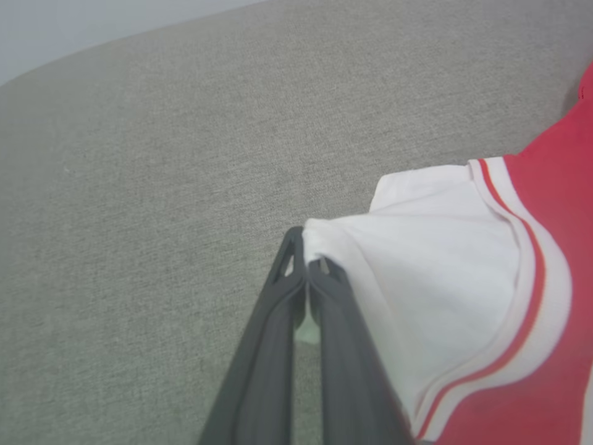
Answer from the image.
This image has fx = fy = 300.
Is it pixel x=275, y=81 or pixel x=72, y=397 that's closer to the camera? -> pixel x=72, y=397
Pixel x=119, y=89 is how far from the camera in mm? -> 286
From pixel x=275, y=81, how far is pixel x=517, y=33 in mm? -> 208
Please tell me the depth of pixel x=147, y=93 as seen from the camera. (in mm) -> 270
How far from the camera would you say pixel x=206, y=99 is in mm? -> 247
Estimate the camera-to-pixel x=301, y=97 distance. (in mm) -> 228
